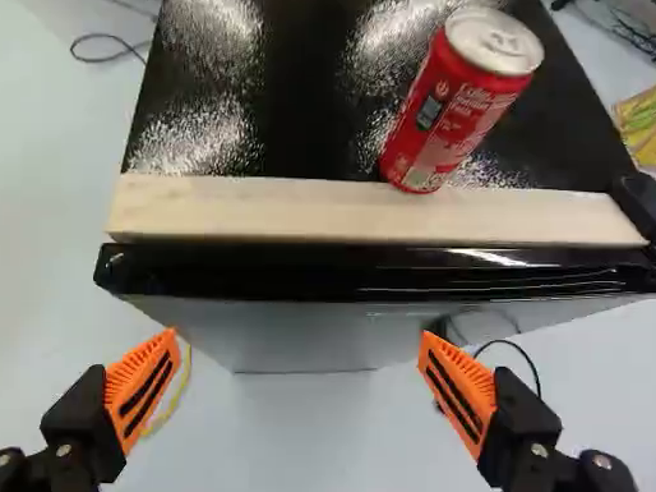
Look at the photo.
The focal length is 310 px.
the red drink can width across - 5.5 cm
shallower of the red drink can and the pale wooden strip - the red drink can
